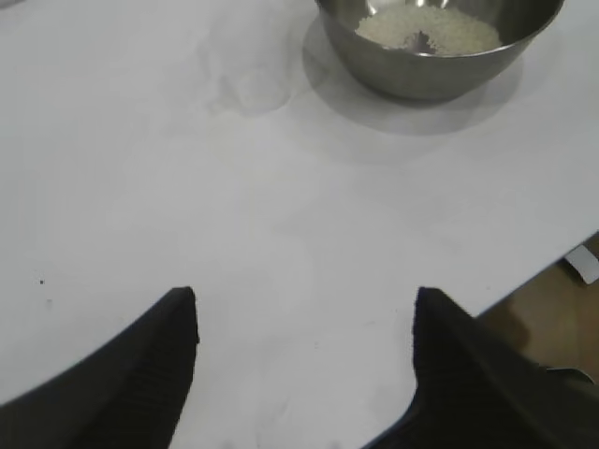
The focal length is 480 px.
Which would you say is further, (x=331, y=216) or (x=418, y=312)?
(x=331, y=216)

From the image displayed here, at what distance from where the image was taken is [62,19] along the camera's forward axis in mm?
524

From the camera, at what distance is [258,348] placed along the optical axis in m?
0.336

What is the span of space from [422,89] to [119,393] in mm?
377

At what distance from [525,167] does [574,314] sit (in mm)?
866

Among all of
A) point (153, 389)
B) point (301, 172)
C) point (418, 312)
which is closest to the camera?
point (153, 389)

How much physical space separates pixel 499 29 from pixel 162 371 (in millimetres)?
479

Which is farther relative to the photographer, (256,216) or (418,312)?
(256,216)

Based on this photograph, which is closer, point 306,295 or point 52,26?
point 306,295

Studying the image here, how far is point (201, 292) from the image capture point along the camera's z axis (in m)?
0.359

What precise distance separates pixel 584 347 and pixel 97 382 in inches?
47.96

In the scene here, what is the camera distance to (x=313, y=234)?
0.382 metres

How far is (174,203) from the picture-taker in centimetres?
40.0

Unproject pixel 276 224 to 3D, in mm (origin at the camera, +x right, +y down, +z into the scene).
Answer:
(-23, 10, 387)

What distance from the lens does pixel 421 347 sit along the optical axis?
0.115 m

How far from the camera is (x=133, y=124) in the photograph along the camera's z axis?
1.463ft

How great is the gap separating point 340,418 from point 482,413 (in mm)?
249

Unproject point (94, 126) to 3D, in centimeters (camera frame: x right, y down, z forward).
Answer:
(-19.3, -7.8, 44.6)

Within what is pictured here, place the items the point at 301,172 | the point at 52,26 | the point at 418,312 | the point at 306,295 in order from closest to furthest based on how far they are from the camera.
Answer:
the point at 418,312
the point at 306,295
the point at 301,172
the point at 52,26

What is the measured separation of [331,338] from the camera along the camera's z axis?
0.339 metres

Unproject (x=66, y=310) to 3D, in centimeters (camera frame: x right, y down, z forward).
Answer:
(-17.4, 7.2, 35.5)

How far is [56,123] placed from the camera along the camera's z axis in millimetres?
449

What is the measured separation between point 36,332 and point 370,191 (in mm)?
271
